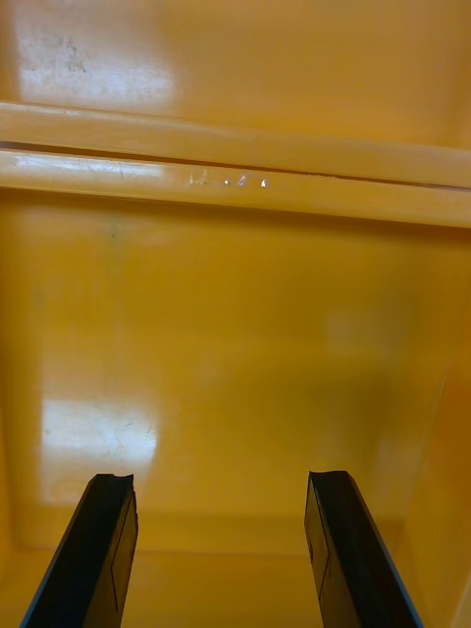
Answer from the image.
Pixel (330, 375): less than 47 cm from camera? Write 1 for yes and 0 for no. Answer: 1
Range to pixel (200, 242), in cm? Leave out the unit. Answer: 22.8
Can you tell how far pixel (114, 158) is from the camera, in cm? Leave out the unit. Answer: 15.4
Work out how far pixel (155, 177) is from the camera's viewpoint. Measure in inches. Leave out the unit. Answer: 6.1
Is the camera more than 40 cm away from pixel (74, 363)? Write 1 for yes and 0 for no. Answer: 0
